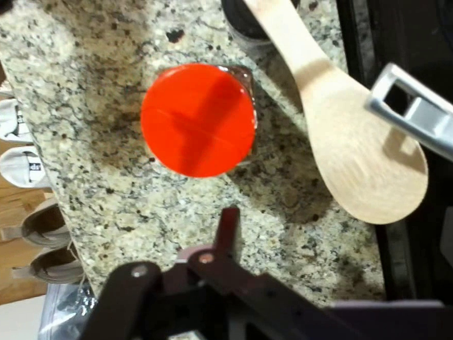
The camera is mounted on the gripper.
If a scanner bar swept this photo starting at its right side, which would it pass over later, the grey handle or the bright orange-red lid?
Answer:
the bright orange-red lid
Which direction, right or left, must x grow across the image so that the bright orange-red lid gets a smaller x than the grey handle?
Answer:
right
